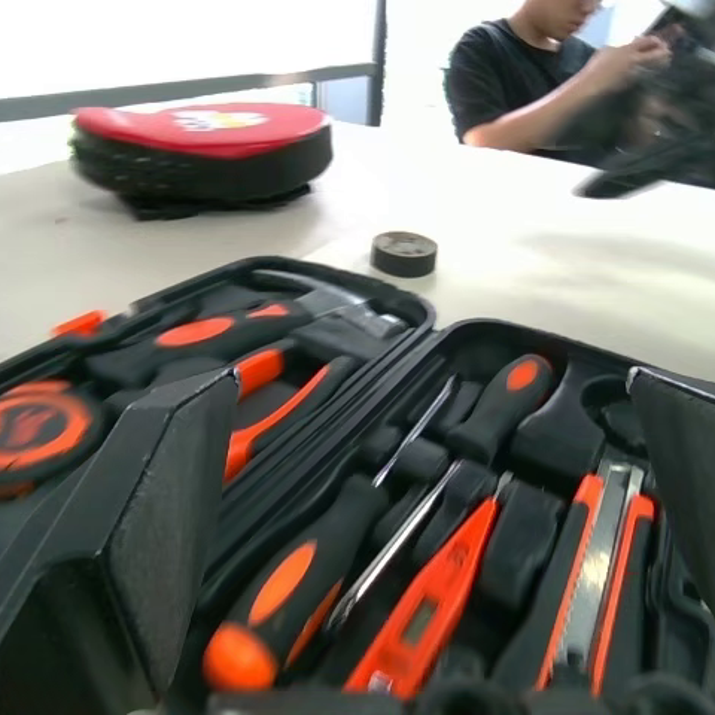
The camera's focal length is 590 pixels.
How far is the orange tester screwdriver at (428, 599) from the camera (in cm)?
18.0
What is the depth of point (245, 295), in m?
0.341
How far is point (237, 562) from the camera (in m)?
0.184
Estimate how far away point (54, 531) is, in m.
0.060
